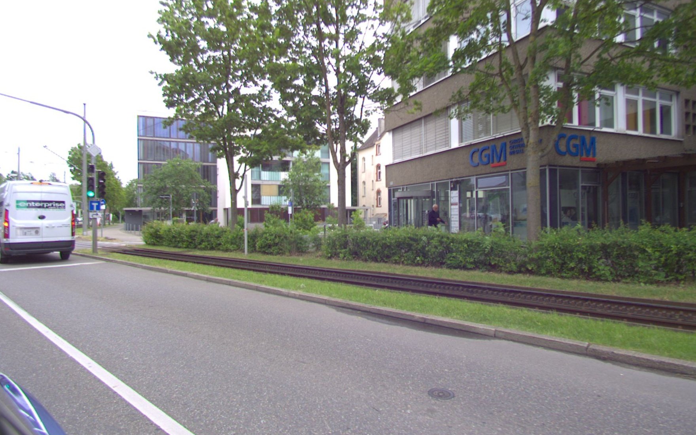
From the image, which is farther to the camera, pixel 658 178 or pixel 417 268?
pixel 658 178

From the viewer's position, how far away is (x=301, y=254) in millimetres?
14756

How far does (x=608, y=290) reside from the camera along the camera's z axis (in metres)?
7.56

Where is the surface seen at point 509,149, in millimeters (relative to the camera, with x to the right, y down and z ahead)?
(6135, -2495, 14995)

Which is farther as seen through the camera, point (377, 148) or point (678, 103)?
point (377, 148)

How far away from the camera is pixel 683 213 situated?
16.4 m

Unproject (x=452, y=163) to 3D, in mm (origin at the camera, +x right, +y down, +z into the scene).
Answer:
(4753, -2375, 18055)

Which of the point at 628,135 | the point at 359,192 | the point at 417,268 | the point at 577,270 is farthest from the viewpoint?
the point at 359,192

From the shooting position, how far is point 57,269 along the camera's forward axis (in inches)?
476

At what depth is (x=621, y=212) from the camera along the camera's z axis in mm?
15019

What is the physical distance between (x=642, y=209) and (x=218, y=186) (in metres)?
42.5

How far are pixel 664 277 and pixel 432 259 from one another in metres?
4.86

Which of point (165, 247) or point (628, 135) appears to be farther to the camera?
point (165, 247)

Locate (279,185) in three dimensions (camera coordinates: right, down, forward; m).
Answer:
(-7.72, -3.57, 44.48)

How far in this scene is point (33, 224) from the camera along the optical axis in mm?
12711

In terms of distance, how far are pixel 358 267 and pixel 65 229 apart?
10.2m

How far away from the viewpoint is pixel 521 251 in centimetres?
928

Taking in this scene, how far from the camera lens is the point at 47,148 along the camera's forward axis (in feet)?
99.1

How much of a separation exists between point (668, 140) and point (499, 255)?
1196cm

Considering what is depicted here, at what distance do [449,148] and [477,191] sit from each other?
2.54 metres

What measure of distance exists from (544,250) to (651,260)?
1.90 metres

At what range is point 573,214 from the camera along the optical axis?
1506 centimetres

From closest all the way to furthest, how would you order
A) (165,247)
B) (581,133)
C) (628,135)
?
(581,133)
(628,135)
(165,247)
